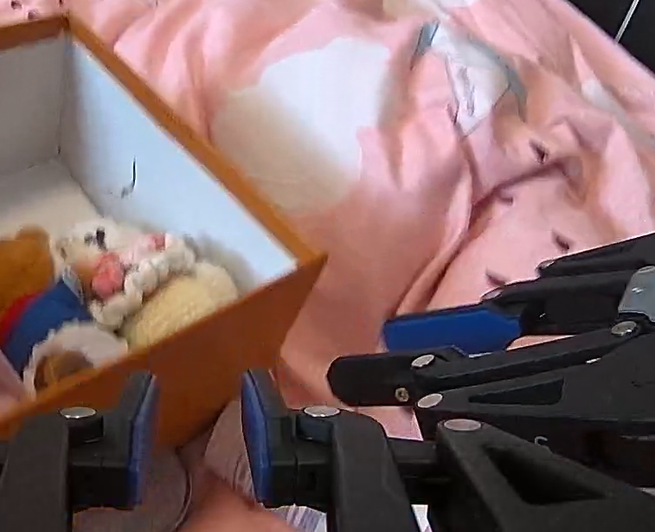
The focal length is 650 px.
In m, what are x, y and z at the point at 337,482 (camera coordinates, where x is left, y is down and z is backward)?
(-0.002, 0.029, -0.085)

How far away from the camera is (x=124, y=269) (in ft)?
0.89

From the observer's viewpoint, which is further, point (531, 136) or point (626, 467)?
point (531, 136)

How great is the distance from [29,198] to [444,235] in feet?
0.83

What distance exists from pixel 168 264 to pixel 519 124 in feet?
0.82

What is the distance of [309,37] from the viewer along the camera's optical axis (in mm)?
421

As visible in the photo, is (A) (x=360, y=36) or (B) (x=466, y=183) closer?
(B) (x=466, y=183)

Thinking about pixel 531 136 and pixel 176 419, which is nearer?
pixel 176 419

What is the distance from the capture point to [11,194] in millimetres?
373

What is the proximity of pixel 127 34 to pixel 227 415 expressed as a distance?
1.140 feet

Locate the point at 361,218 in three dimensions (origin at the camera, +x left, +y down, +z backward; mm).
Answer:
(-18, -26, -351)

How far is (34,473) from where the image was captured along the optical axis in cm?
7.7

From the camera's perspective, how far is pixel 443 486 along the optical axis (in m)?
0.10

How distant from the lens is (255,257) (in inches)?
11.46

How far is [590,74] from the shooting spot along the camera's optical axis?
0.68 metres

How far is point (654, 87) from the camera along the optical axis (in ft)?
2.52

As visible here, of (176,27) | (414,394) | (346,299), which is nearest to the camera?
(414,394)

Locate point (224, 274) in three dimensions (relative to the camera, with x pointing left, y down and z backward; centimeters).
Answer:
(4.5, 0.4, -28.5)

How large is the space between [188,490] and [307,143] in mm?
202

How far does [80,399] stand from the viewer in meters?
0.19

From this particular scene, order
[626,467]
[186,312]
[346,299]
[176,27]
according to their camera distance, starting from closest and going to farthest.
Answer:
[626,467] → [186,312] → [346,299] → [176,27]

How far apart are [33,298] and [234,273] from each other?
0.10 metres
